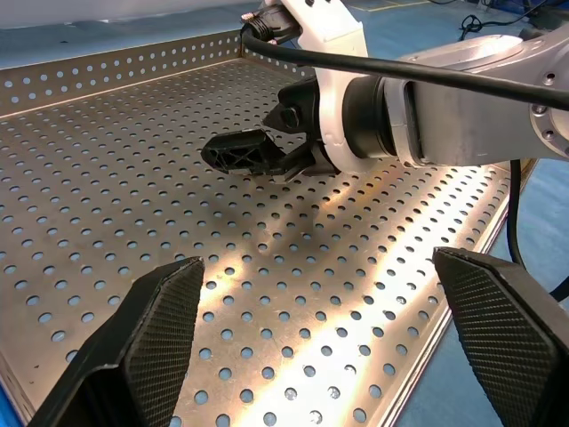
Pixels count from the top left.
Query: What's the camera's distance to the point at (549, 44)?
1) 140 mm
2) 79 mm
Result: 1
Query: the depth at the point at (172, 142)?
1) 71 mm
2) 324 mm
3) 33 mm
4) 152 mm
Result: 2
Query: Does the point at (240, 300) or the point at (47, 109) sit farther from the camera?
1) the point at (47, 109)
2) the point at (240, 300)
Result: 1
Query: How far into the scene is the point at (36, 381), counting from the camera?
1) 168 mm
2) 81 mm
3) 39 mm
Result: 1
